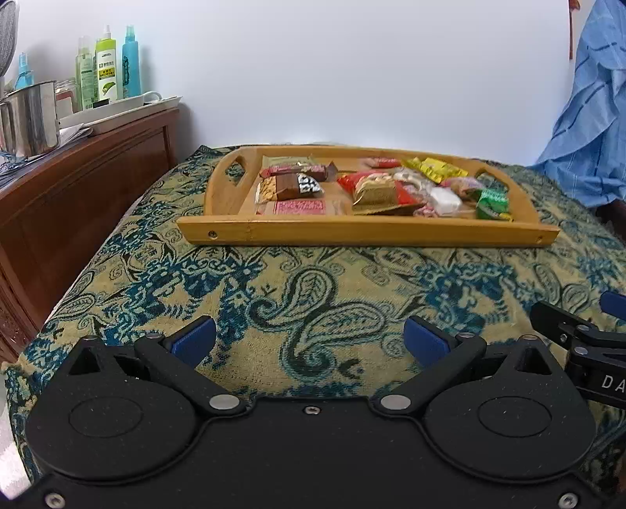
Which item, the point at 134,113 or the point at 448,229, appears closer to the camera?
the point at 448,229

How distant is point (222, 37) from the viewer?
487 mm

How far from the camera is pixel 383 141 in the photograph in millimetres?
625

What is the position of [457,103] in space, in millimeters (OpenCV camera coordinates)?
(340, -338, 565)

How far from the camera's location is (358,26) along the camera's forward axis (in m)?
0.48

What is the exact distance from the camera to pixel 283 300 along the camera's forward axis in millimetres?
190

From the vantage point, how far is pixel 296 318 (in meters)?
0.18

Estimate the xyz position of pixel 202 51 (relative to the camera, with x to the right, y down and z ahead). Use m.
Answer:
(-0.240, -0.429, 0.501)

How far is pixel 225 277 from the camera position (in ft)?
0.69

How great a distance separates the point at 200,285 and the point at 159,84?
23.17 inches

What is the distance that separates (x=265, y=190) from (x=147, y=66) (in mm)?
531

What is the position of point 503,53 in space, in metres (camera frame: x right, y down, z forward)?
(0.467, -0.474, 0.479)

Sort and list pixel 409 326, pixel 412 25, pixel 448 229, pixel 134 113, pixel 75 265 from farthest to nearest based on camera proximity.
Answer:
pixel 412 25
pixel 134 113
pixel 75 265
pixel 448 229
pixel 409 326

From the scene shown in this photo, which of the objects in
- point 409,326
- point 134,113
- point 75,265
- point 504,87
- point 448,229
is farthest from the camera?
point 504,87

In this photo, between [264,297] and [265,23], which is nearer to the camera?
[264,297]

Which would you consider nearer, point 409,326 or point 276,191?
point 409,326

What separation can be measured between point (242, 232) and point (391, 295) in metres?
0.12

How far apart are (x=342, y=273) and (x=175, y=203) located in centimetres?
24.0

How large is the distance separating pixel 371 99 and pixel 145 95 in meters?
0.50

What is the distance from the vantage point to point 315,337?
0.545 ft

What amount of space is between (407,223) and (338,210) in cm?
6.8

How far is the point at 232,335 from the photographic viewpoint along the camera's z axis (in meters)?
0.17

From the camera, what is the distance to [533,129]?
579 mm
